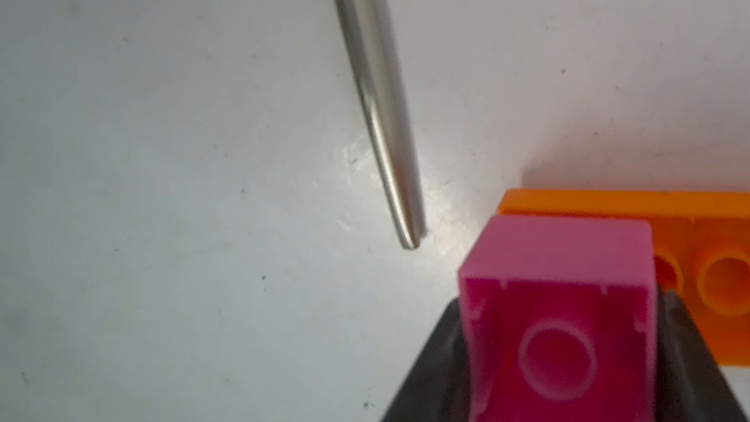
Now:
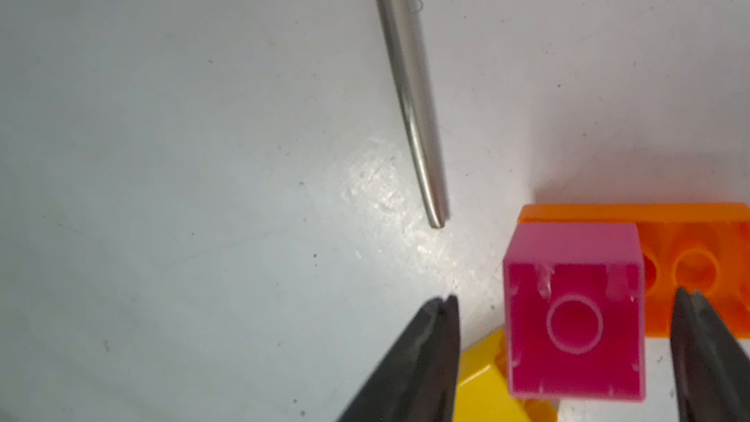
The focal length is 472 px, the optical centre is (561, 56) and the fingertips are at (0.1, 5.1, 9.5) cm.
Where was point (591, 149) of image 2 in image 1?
[605, 152]
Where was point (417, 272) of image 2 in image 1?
[388, 300]
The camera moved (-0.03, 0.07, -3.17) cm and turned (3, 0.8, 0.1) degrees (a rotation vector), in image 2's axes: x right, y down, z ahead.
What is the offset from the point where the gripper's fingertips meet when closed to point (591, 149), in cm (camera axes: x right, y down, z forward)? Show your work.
In image 1: (605, 152)
Lens distortion: small
Corrected for the turn = (605, 152) rotated by (-3, -0.8, -0.1) degrees = (599, 178)
Disparity in y = 178 − 149 = 29 px
Pixels from centre = 178 − 56 = 122 px
Depth = (focal length × move down − pixels from centre × move ahead) / disparity = (472 × 0.07 − 122 × (-3.17)) / 29 = (33.04 − (-386.74)) / 29 = 419.78 / 29 = 14.5 cm
Right of the camera ≈ 0.9 cm
Down from the camera ≈ 2.7 cm
Offset = (right, down, depth) − fingertips = (0.9, 2.7, 14.5) − (0.1, 5.1, 9.5) = (0.8, -2.4, 5.0) cm
Between the fingers? no
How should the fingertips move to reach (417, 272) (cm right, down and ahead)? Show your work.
In image 1: (388, 300)
Lens distortion: small
Corrected for the turn = (388, 300) rotated by (-3, -0.8, -0.1) degrees = (376, 334)
Disparity in y = 334 − 272 = 62 px
Pixels from centre = 334 − 56 = 278 px
Depth = (focal length × move down − pixels from centre × move ahead) / disparity = (472 × 0.07 − 278 × (-3.17)) / 62 = (33.04 − (-881.26)) / 62 = 914.3 / 62 = 14.7 cm
Right of the camera ≈ -4.5 cm
Down from the camera ≈ 6.3 cm
Offset = (right, down, depth) − fingertips = (-4.5, 6.3, 14.7) − (0.1, 5.1, 9.5) = (-4.6, 1.2, 5.2) cm
Between the fingers? no
